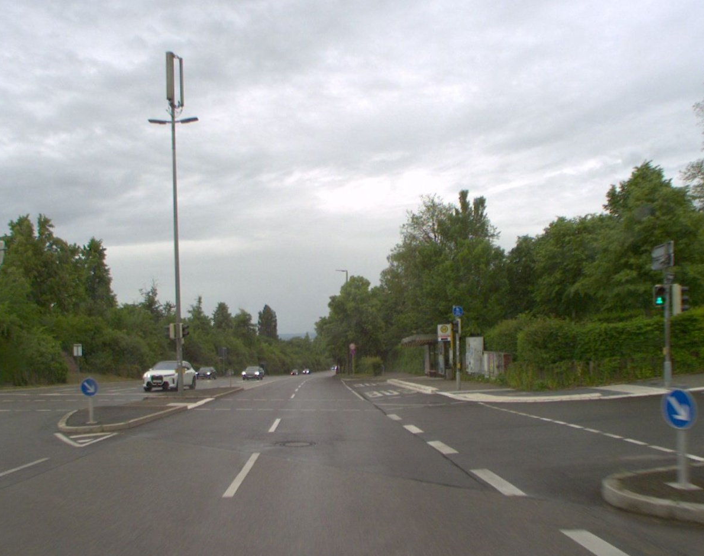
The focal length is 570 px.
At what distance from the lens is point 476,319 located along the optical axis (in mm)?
32880

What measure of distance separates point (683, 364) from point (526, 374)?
5191 mm

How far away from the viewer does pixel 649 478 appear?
6.44m

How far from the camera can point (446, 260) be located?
34979 mm

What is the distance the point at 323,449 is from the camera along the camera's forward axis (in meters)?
9.65

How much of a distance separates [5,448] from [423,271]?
29.6 meters

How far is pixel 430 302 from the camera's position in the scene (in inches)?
1370

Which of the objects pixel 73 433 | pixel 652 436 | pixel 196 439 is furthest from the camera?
pixel 73 433

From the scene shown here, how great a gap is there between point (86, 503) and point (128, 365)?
1869 inches

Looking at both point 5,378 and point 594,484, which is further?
point 5,378

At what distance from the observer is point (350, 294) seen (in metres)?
60.0

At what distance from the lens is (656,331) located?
768 inches

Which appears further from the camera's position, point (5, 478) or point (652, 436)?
point (652, 436)

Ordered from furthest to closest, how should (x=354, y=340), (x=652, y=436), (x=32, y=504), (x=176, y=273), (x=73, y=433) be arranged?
(x=354, y=340) > (x=176, y=273) > (x=73, y=433) > (x=652, y=436) > (x=32, y=504)

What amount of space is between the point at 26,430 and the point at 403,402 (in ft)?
40.7

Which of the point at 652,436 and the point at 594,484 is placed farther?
the point at 652,436

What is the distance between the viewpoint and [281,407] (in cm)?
1919

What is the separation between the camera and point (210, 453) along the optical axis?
905 cm

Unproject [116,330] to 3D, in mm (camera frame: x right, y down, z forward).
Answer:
(-21291, 4672, 49807)

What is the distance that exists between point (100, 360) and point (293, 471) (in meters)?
45.8

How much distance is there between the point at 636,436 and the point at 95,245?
7991 cm

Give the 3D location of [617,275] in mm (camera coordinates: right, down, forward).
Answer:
(9513, 54, 21964)

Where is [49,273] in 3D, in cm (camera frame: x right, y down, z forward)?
(-2467, -37, 4506)
